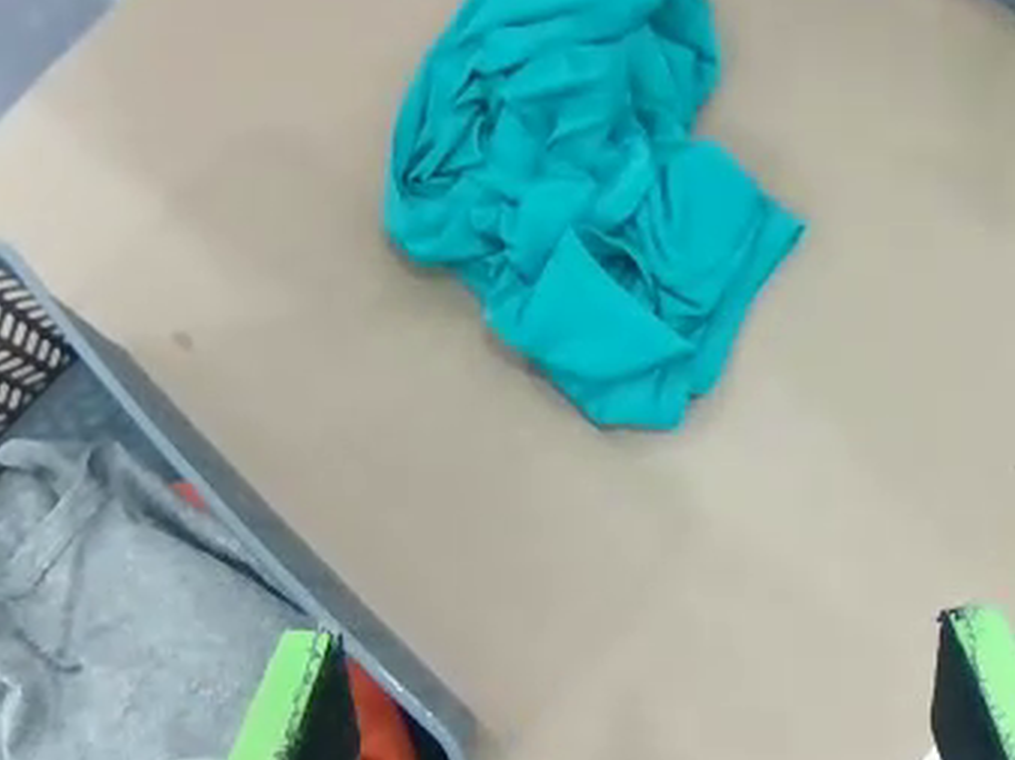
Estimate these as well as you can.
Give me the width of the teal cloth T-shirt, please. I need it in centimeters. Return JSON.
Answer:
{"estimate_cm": 20.0}
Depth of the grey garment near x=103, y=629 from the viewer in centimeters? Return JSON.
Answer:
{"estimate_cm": 34.2}
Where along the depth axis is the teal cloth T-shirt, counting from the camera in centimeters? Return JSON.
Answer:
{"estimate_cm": 49.7}
